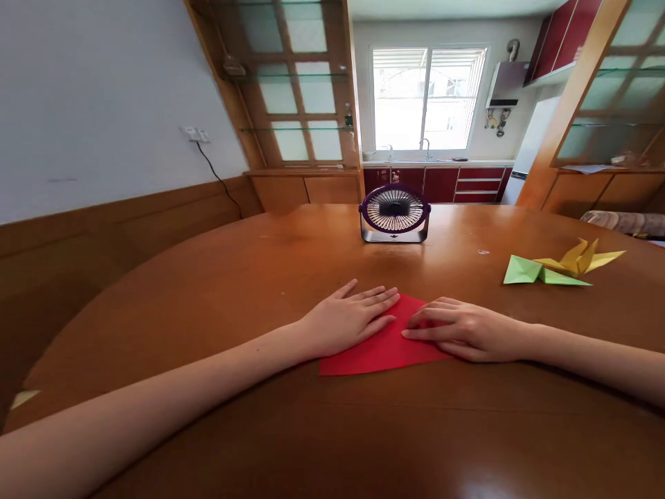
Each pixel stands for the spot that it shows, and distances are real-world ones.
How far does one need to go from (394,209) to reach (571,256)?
0.360 metres

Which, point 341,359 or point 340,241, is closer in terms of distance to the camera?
point 341,359

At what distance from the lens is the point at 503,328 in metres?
0.195

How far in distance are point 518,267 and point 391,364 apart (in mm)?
334

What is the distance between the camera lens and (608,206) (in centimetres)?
123.2

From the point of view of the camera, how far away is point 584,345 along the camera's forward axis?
0.161 m

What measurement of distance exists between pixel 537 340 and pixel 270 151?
2281 mm

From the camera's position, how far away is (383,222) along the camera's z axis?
51.0 centimetres

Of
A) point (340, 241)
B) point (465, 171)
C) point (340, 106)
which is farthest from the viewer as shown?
point (465, 171)

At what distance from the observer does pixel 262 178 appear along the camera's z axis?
1.898 meters

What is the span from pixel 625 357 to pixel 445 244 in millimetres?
377

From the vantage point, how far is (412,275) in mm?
384

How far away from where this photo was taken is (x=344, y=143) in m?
1.738

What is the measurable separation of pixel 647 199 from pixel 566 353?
2.403m

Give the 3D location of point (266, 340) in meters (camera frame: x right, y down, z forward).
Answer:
(-0.062, 0.122, 0.245)

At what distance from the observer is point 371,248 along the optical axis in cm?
51.0

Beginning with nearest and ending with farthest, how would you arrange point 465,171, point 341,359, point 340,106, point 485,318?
1. point 485,318
2. point 341,359
3. point 340,106
4. point 465,171

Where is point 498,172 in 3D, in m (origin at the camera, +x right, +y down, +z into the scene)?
(2.177, -1.362, 2.502)

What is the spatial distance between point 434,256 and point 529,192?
1817mm

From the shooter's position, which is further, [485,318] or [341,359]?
[341,359]

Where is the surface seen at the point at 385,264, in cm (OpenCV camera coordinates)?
(11.1, 4.0, 43.6)

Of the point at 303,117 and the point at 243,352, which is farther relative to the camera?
the point at 303,117

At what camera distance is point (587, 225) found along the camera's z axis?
55.6 centimetres
